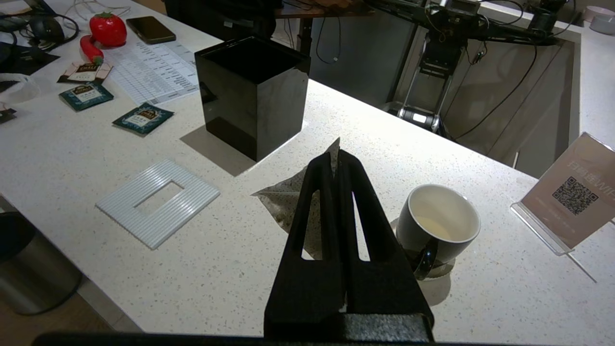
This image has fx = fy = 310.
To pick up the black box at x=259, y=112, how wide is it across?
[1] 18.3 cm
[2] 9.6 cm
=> [1] 18.3 cm
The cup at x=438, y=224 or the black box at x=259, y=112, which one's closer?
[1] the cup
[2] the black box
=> [1] the cup
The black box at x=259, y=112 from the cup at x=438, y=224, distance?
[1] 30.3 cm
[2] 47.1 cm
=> [1] 30.3 cm
